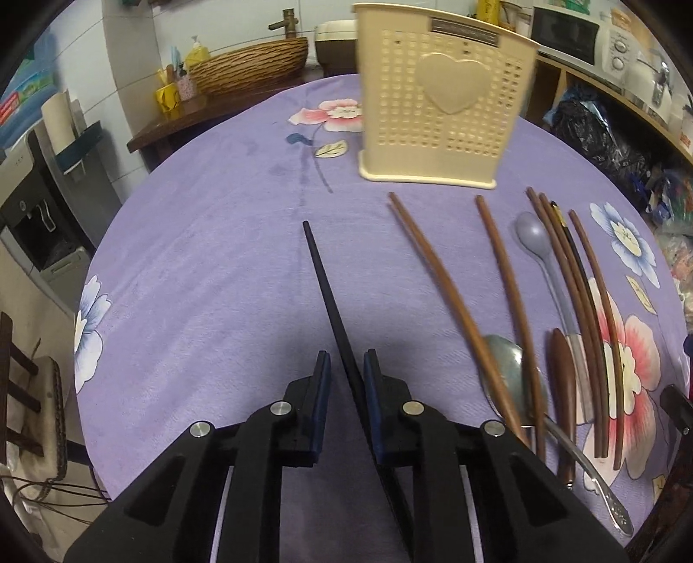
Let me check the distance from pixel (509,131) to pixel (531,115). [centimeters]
104.4
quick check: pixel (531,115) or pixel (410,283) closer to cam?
pixel (410,283)
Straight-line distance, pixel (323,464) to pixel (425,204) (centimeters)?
19.0
